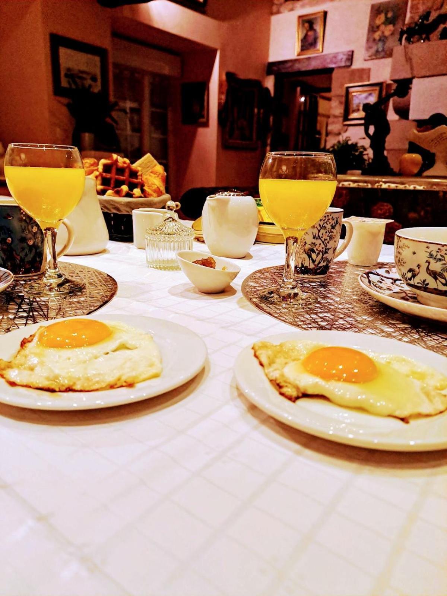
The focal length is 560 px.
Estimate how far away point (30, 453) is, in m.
0.413
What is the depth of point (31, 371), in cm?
45.1
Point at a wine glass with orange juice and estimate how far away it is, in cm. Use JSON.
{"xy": [295, 210], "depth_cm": 66.9}
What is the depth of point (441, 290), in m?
0.575
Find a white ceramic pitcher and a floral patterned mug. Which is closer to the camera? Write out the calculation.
White ceramic pitcher: pixel (86, 224), depth: about 86.0 cm
Floral patterned mug: pixel (322, 244), depth: about 74.6 cm
Comparison: 74.6 < 86.0
Answer: floral patterned mug
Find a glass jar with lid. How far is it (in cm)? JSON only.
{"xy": [167, 241], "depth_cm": 81.1}
